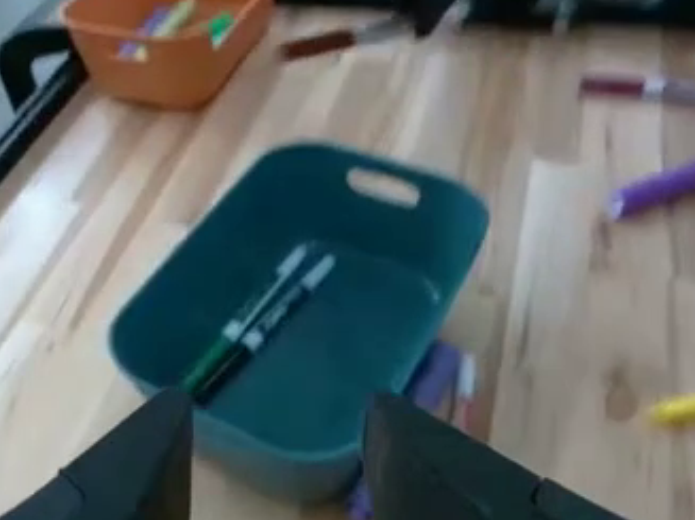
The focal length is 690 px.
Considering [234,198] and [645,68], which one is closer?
[234,198]

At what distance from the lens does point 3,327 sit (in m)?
0.436

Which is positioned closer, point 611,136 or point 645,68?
point 611,136

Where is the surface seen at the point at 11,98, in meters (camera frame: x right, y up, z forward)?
(-0.338, 0.165, 0.657)

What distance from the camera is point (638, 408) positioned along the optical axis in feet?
1.336

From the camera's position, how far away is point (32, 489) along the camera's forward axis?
358 mm

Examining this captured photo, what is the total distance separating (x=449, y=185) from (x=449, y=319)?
0.285 ft

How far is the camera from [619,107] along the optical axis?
1.980 feet

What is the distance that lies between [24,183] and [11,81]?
16.5cm

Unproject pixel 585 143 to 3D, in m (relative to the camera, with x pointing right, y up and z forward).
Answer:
(0.177, 0.088, 0.571)

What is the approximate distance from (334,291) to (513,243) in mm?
130

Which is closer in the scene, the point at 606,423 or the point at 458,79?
the point at 606,423

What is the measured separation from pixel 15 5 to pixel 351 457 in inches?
117.25

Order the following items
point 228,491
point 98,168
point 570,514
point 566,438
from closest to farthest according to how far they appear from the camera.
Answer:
point 570,514
point 228,491
point 566,438
point 98,168

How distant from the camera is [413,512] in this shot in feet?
0.282

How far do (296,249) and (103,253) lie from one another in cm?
14.4

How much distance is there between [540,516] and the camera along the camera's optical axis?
0.228 ft

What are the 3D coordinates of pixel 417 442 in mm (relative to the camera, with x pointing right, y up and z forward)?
(8, -23, 87)

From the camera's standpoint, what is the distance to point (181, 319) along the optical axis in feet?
1.297

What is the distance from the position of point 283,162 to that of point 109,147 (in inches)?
8.31

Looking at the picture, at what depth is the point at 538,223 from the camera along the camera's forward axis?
1.668 ft

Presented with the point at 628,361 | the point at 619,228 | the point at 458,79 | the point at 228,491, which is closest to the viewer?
the point at 228,491

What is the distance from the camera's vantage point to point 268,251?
46.0 centimetres
